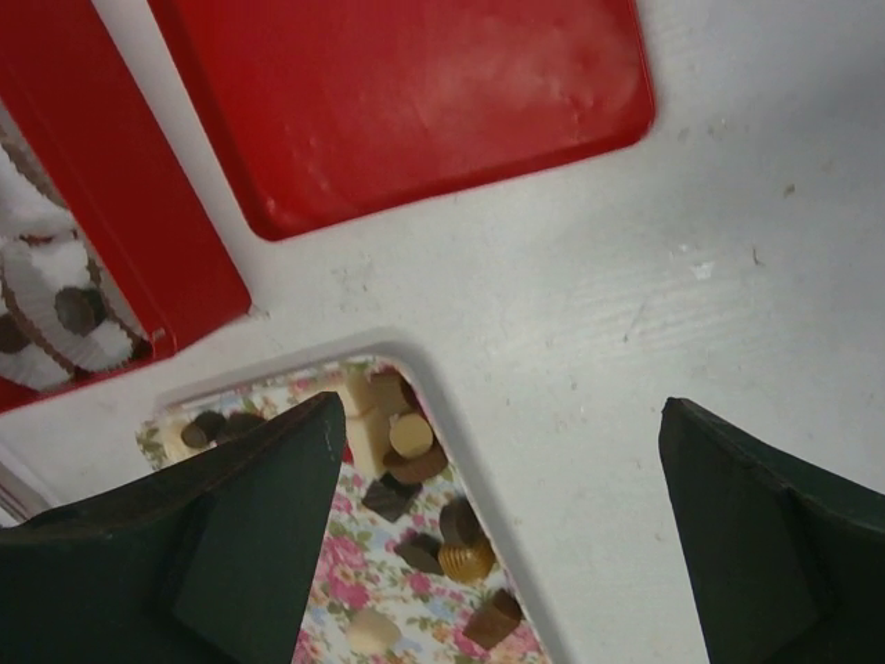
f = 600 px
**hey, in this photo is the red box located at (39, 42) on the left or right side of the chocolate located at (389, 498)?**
Left.

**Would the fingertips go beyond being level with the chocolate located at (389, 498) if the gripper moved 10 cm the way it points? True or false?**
True.

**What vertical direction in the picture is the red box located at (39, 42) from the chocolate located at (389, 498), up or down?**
Up.

